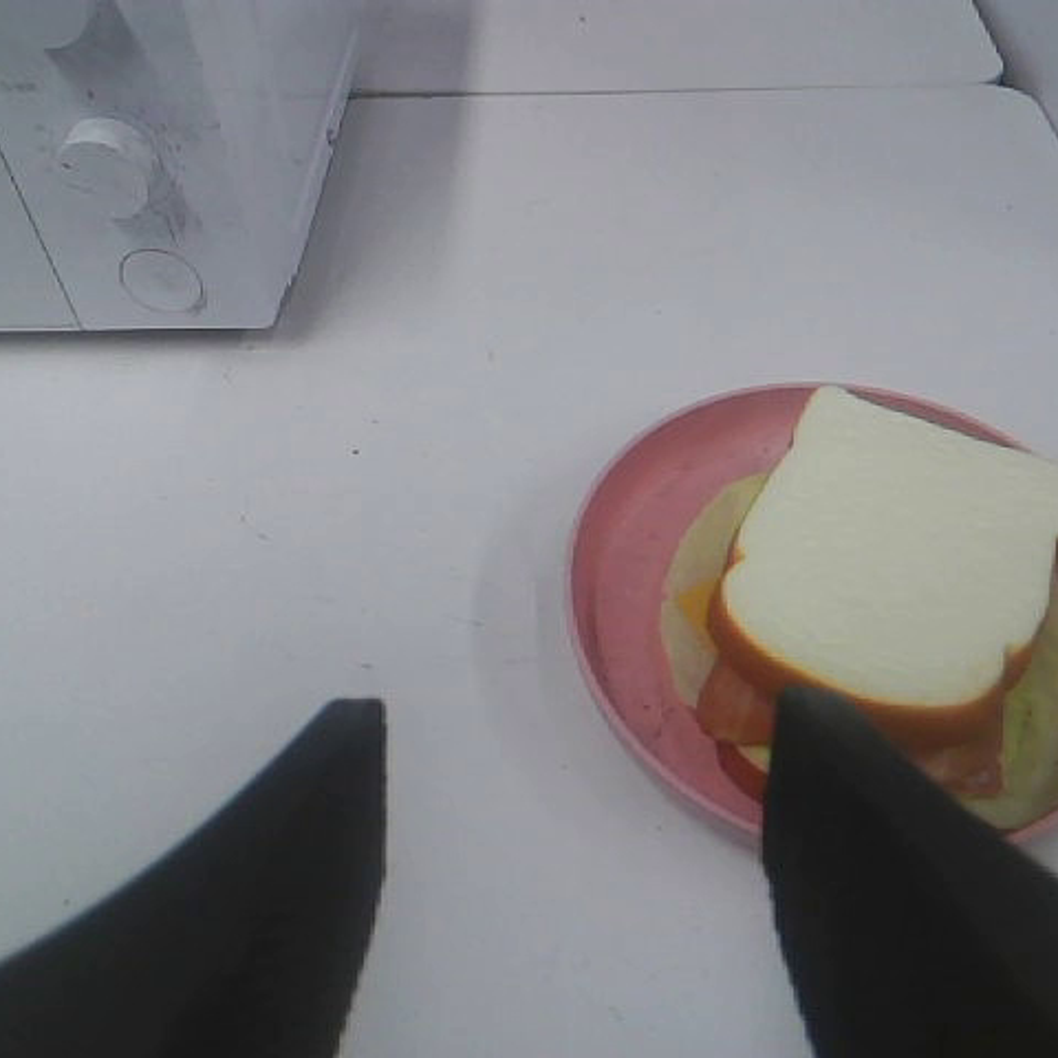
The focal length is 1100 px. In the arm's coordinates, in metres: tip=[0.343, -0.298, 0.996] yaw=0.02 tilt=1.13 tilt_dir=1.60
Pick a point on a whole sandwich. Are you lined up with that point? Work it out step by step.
Whole sandwich: pixel (893, 574)
Going straight down, the gripper lands: below the image
Error right in the image ≈ 0.109 m
Error up in the image ≈ 0.175 m
Image right, in the arm's axes = (cos(yaw), sin(yaw)) = (cos(0.02), sin(0.02)) = (1.000, 0.020)
Image up, in the arm's axes = (-sin(yaw), cos(yaw)) = (-0.020, 1.000)
Move = error right * image right + error up * image up = 0.109 * (1.000, 0.020) + 0.175 * (-0.020, 1.000) = (0.105, 0.177) m
Goal = tip + move = (0.343, -0.298) + (0.105, 0.177) = (0.448, -0.121) m
Length of the move = sqrt(0.105^2 + 0.177^2) = 0.206 m
Lined up (within 0.02 m)? 0.206 >= 0.02, so no
